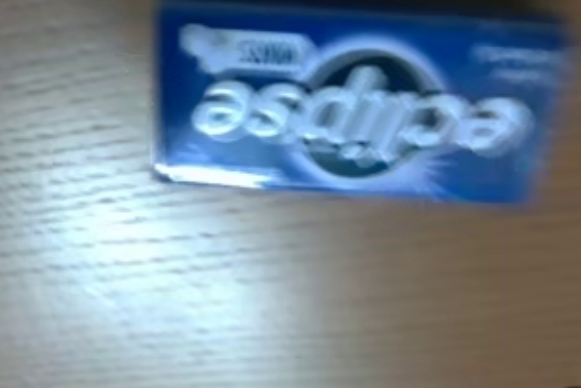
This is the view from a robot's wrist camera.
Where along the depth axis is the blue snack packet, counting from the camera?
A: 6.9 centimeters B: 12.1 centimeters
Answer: B: 12.1 centimeters
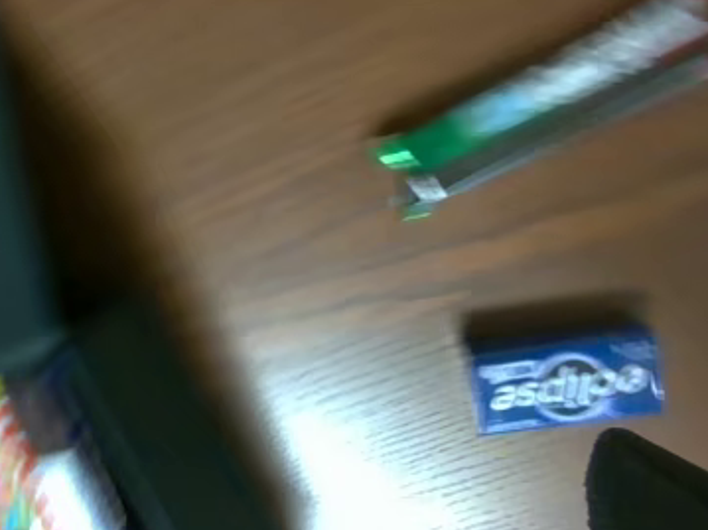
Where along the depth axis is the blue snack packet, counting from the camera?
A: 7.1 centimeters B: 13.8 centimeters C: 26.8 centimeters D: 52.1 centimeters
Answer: C: 26.8 centimeters
